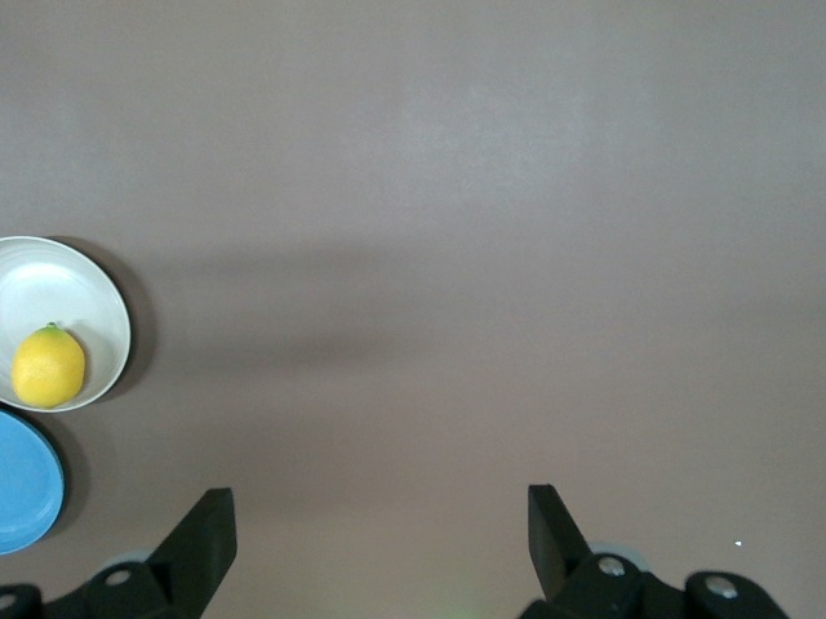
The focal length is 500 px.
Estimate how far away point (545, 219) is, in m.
0.553
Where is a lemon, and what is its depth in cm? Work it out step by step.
Pixel: (48, 366)
Edges: (27, 338), (69, 400)
Size in the image = √((69 - 27)² + (400 - 338)²) = 75 px
Actual size ≈ 7.5 cm
Distance from the camera = focal length × actual size / size in the image = 500 × 7.5 / 75 = 50.0 cm
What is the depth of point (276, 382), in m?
0.580
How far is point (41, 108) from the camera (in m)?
0.514
